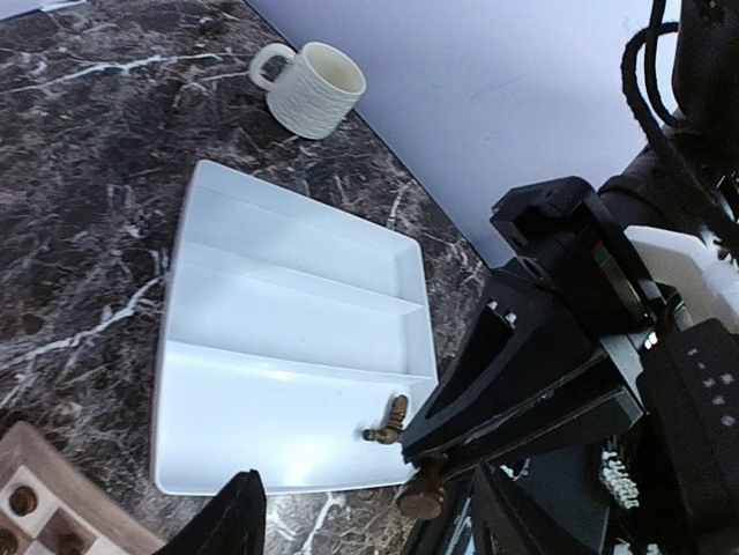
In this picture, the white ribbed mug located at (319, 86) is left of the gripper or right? left
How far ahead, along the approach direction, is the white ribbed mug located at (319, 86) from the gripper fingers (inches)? 15.4 inches
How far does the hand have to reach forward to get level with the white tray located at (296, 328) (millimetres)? 242 millimetres
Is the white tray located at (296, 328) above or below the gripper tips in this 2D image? above
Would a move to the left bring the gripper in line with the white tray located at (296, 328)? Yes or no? yes
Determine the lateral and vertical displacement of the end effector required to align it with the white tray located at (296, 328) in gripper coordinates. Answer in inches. left 2.4 inches, then down 3.8 inches
